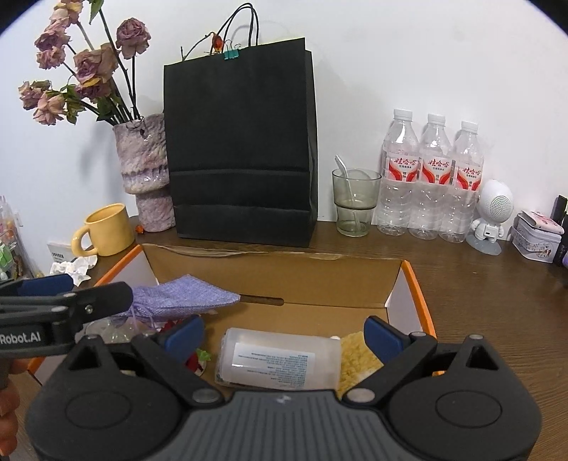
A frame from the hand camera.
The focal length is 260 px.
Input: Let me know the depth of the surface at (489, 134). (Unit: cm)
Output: 34.8
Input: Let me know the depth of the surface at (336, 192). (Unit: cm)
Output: 43.5
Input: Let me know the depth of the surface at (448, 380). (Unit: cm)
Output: 5.5
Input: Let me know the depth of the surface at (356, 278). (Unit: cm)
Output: 28.4
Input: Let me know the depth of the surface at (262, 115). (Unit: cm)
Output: 34.5
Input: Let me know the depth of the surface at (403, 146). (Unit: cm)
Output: 37.8
